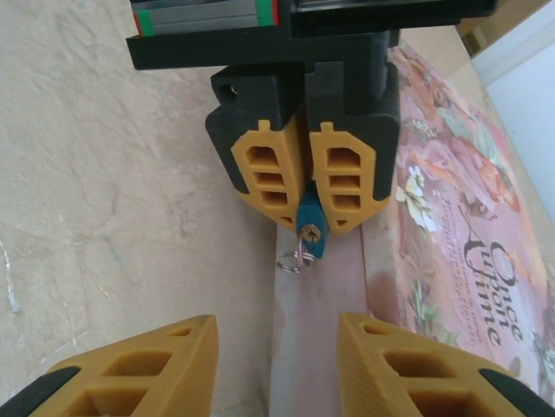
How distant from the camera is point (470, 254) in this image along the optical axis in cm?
18.4

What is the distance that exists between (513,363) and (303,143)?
0.158 metres

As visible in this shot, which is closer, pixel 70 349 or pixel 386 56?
pixel 386 56

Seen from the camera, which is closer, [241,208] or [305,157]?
[305,157]

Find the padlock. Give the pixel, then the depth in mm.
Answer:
(310, 236), 136 mm

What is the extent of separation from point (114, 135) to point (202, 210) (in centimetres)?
7.1

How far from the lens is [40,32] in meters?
0.209

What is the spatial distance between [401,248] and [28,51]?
0.235 meters

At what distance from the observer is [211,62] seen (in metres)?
0.092

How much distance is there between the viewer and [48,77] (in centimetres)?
20.1

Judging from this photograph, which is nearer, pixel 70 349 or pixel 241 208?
pixel 70 349

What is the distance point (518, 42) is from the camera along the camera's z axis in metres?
0.588

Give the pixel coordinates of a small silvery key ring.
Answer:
[295,261]

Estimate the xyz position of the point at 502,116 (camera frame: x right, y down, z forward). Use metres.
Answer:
(0.411, -0.162, 0.612)

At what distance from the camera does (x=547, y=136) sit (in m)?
0.557

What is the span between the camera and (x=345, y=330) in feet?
0.282

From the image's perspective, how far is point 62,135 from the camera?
0.193m

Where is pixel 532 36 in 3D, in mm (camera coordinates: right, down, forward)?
(433, -285, 572)

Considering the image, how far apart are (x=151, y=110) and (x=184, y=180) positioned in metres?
0.053
